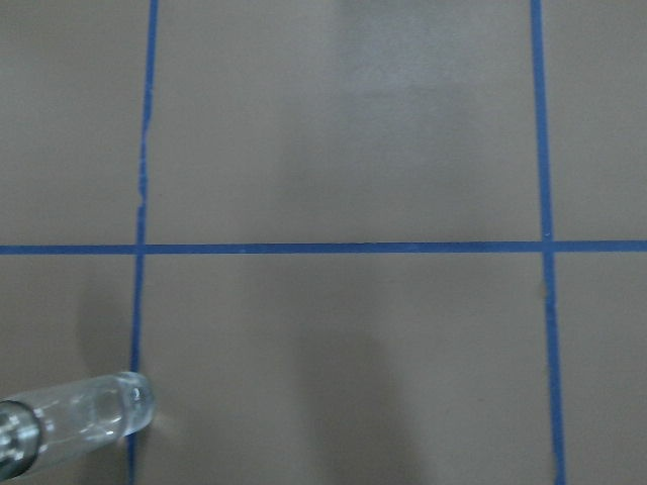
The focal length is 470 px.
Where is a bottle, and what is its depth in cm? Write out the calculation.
Location: (53, 424)
Edge pixels: (64, 385), (80, 453)
Size in the image = sqrt((80 - 64)^2 + (453 - 385)^2) = 70 px
Actual size ≈ 5.6 cm
Distance = focal length * actual size / size in the image = 470 * 5.6 / 70 = 37.6 cm
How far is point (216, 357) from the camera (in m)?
0.463
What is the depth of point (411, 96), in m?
0.461
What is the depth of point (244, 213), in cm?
47.5
